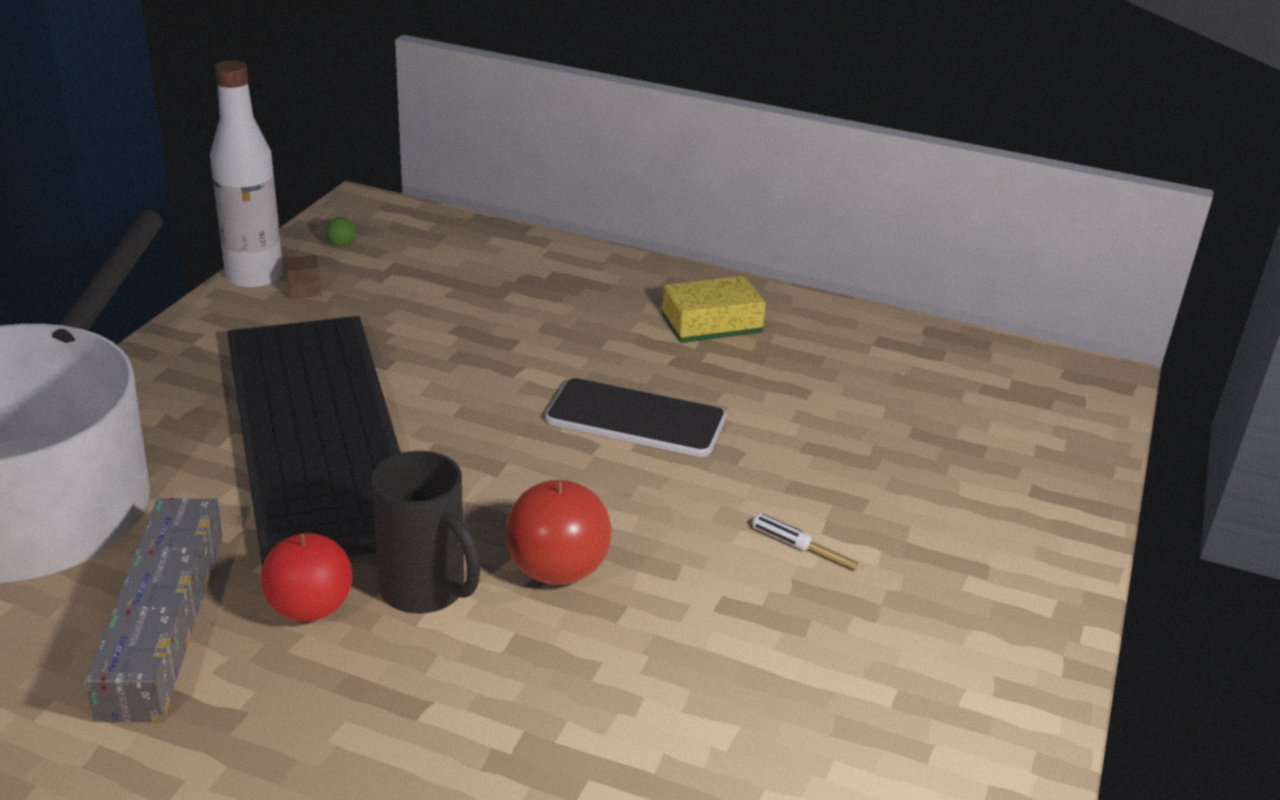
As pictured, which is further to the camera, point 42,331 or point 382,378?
point 382,378

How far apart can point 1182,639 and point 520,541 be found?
4.618ft

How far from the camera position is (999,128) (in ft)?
12.362

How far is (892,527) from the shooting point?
47.07 inches

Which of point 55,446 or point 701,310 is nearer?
point 55,446

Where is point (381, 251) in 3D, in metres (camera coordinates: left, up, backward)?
(0.288, 0.165, -1.559)

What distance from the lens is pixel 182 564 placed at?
1050 mm

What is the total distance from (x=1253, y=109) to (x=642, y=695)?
11.790 feet

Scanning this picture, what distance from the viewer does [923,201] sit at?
5.280 feet

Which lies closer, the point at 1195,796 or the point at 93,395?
the point at 93,395

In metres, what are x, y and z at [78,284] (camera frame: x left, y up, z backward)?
(0.942, 0.194, -2.353)

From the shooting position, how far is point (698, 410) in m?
1.314

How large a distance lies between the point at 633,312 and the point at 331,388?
1.112 ft

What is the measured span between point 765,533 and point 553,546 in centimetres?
20.3

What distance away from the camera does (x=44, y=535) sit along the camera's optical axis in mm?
1071

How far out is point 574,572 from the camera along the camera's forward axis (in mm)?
1080

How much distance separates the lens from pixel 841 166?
63.96 inches
